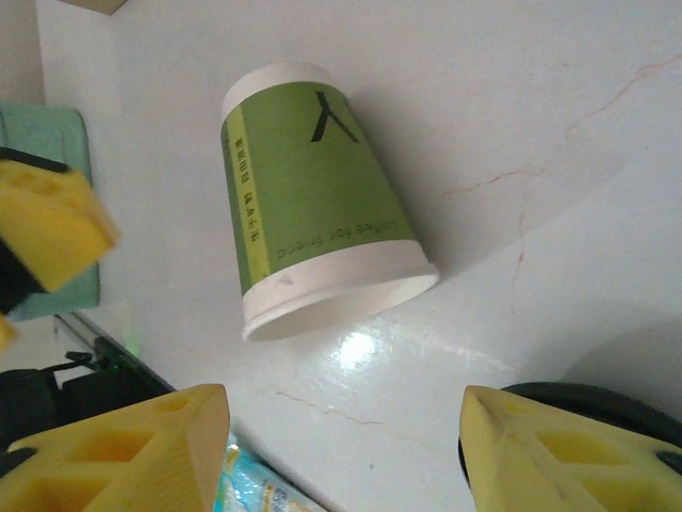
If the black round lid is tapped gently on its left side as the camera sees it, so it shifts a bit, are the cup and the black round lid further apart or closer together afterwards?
further apart
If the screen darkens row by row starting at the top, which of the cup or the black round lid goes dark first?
the cup
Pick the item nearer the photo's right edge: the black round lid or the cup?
the black round lid
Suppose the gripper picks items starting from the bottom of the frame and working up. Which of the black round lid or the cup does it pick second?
the cup
